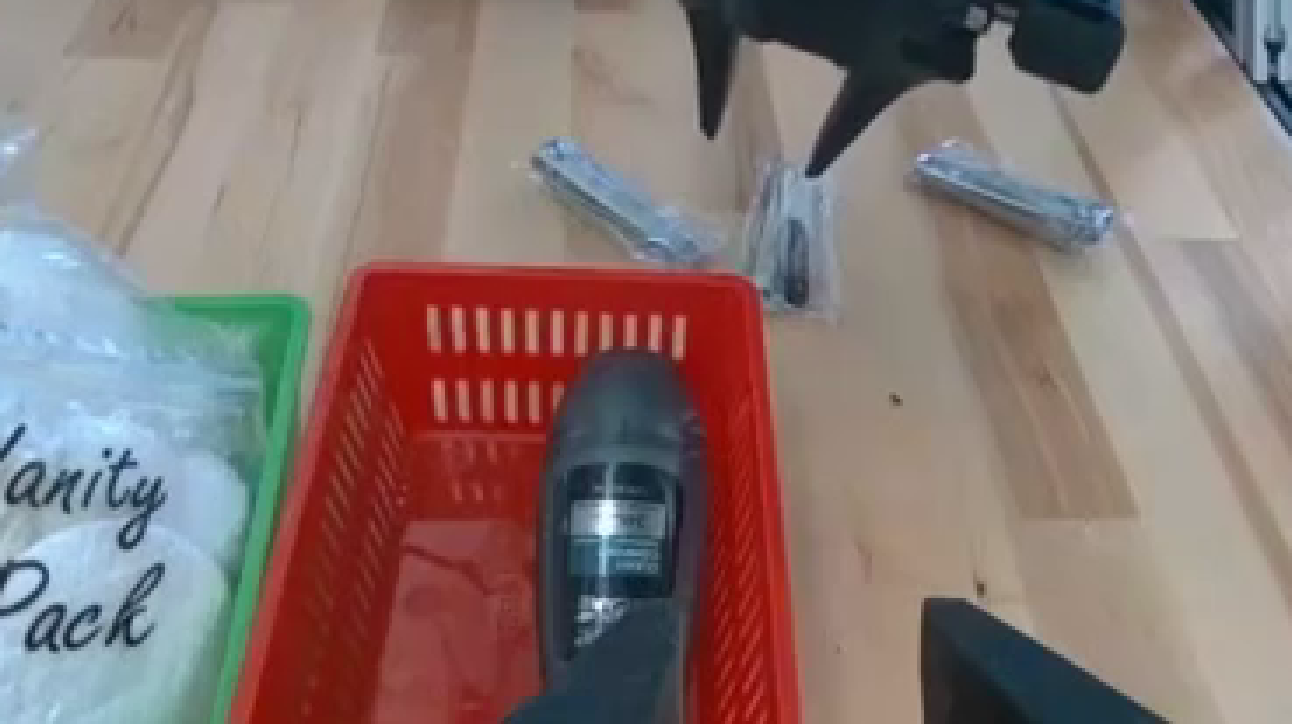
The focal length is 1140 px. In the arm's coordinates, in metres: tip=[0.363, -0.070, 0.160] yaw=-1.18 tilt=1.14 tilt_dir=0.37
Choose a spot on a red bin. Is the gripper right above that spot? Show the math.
Red bin: at (393, 645)
Going straight down, the gripper lands: below the image
Error right in the image ≈ -0.089 m
Error up in the image ≈ 0.111 m
Image right, in the arm's axes = (cos(yaw), sin(yaw)) = (cos(-1.18), sin(-1.18)) = (0.381, -0.925)
Image up, in the arm's axes = (-sin(yaw), cos(yaw)) = (0.925, 0.381)
Move = error right · image right + error up · image up = -0.089 · (0.381, -0.925) + 0.111 · (0.925, 0.381) = (0.069, 0.125) m
Goal = tip + move = (0.363, -0.070) + (0.069, 0.125) = (0.432, 0.055) m
Distance to move = √(0.069² + 0.125²) = 0.143 m
Lined up (within 0.02 m)? 0.143 ≥ 0.02, so no
